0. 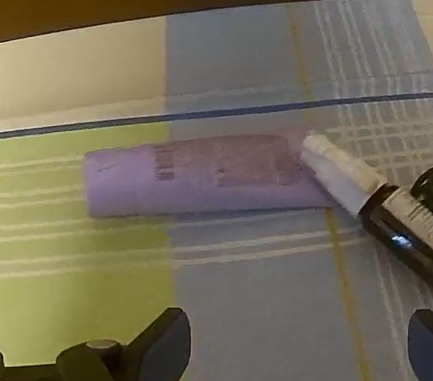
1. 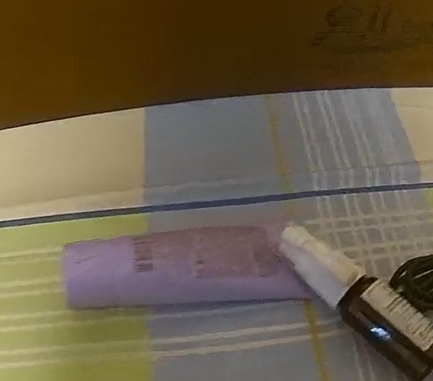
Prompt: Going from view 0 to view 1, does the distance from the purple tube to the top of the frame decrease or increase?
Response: Increase

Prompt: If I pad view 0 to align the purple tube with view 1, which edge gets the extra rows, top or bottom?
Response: Top

